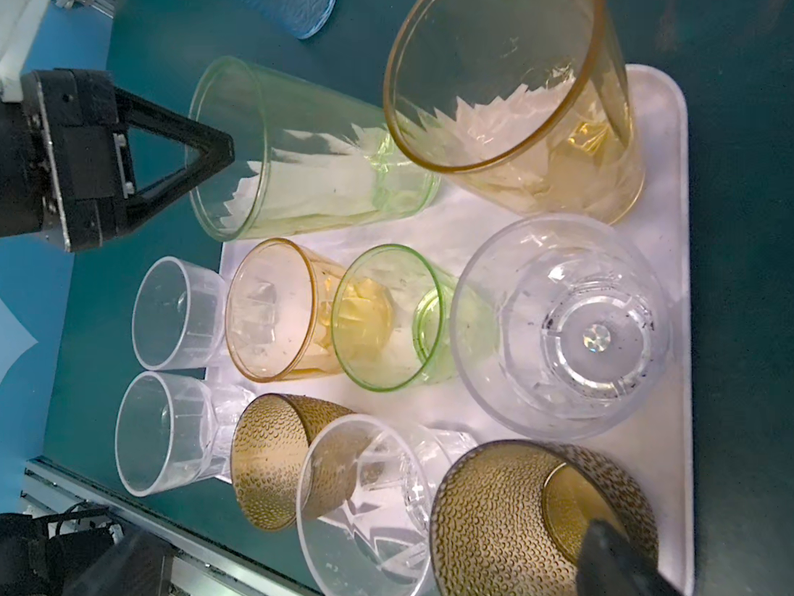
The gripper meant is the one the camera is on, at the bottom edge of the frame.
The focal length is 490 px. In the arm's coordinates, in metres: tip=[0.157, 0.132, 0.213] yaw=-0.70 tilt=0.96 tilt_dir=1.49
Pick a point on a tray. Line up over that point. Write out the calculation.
Tray: at (649, 445)
Going straight down, the gripper lands at: (612, 466)
Offset right in the image ~ 0.018 m
Offset up in the image ~ 0.010 m
Image right, in the arm's axes = (cos(yaw), sin(yaw)) = (cos(-0.70), sin(-0.70)) = (0.765, -0.644)
Image up, in the arm's axes = (-sin(yaw), cos(yaw)) = (0.644, 0.765)
Move = offset right * image right + offset up * image up = 0.018 * (0.765, -0.644) + 0.010 * (0.644, 0.765) = (0.020, -0.004) m
Goal = tip + move = (0.157, 0.132) + (0.020, -0.004) = (0.177, 0.128) m
Length of the move = sqrt(0.020**2 + (-0.004)**2) = 0.02040 m
Lined up already (within 0.02 m)? 0.02040 >= 0.02, so no
